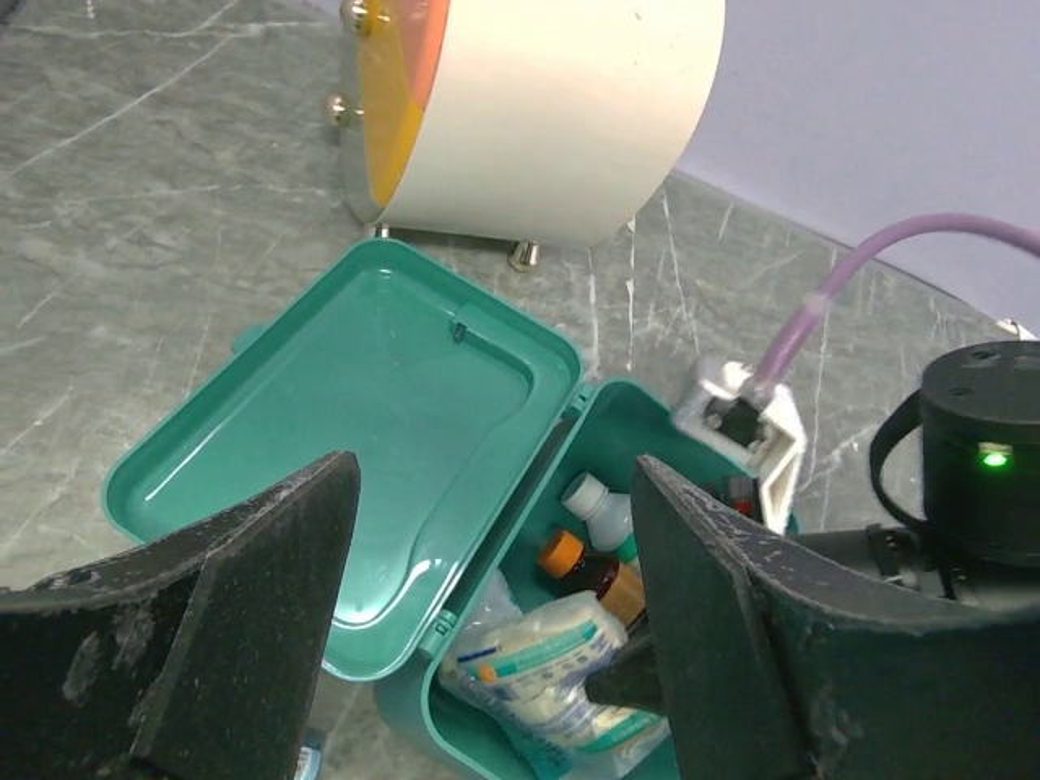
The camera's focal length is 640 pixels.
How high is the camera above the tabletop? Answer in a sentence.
It's 0.403 m up.
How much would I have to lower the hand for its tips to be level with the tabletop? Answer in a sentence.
The drop is 0.272 m.
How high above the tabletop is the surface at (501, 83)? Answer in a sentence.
Its height is 0.194 m.
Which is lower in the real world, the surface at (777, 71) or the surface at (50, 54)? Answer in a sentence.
The surface at (50, 54) is lower.
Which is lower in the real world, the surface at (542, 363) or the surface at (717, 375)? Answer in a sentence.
The surface at (542, 363) is lower.
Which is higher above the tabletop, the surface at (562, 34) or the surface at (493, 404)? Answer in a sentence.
It's the surface at (562, 34).
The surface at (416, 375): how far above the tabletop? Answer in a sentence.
Its height is 0.081 m.
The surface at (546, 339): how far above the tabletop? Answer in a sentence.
Its height is 0.109 m.
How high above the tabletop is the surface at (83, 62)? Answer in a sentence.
Its height is 0.000 m.
